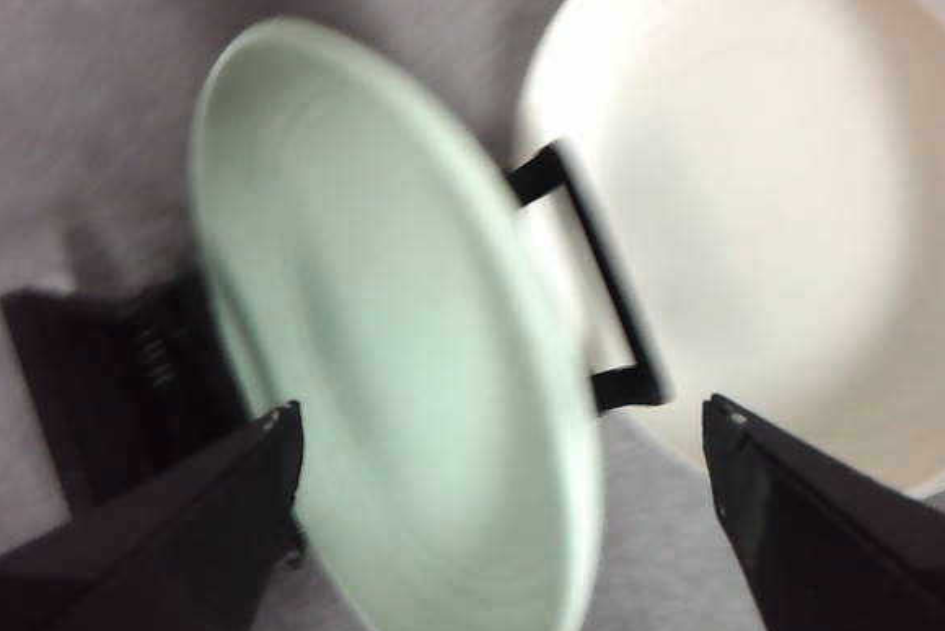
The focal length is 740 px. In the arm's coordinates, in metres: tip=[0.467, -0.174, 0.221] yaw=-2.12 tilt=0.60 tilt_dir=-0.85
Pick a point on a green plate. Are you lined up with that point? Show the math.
Green plate: at (378, 292)
Where the gripper would land if it went straight down: (446, 428)
Error right in the picture ≈ -0.021 m
Error up in the picture ≈ 0.041 m
Picture right, in the arm's axes = (cos(yaw), sin(yaw)) = (cos(-2.12), sin(-2.12)) = (-0.522, -0.853)
Picture up, in the arm's axes = (-sin(yaw), cos(yaw)) = (0.853, -0.522)
Move = error right · picture right + error up · picture up = -0.021 · (-0.522, -0.853) + 0.041 · (0.853, -0.522) = (0.046, -0.003) m
Goal = tip + move = (0.467, -0.174) + (0.046, -0.003) = (0.513, -0.177) m
Distance to move = √(0.046² + (-0.003)²) = 0.046 m
Lined up (within 0.02 m)? 0.046 ≥ 0.02, so no
